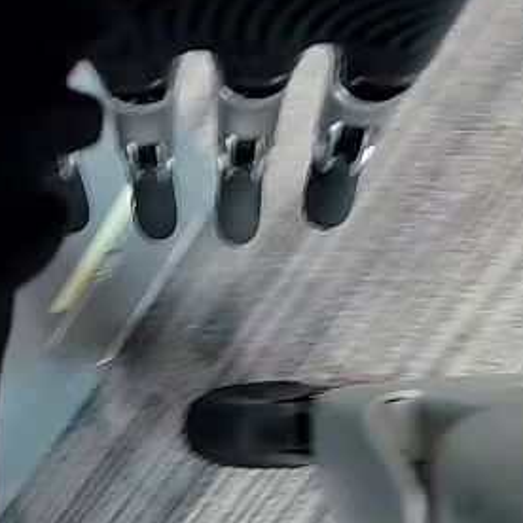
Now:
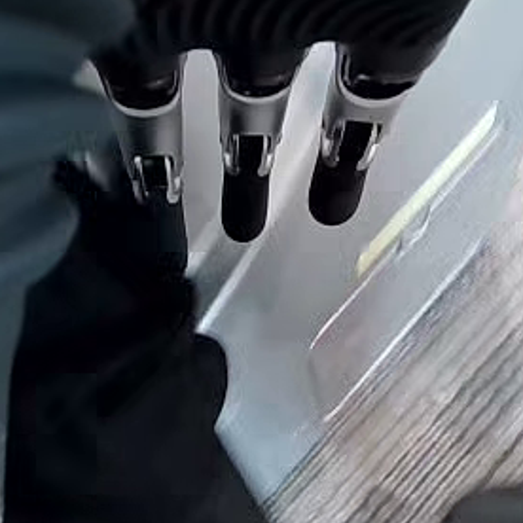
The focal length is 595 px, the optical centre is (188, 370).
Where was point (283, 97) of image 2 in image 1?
on the gripper
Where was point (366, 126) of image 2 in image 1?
on the gripper
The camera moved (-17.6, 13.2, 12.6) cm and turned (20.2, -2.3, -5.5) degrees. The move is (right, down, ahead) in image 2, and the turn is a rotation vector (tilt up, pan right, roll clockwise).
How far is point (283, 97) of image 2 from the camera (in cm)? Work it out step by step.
Same point in image 1: it moves with the camera, so can't triangulate
Depth ~ 11.4 cm
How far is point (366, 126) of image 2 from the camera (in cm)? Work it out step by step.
Same point in image 1: it moves with the camera, so can't triangulate
Depth ~ 12.5 cm
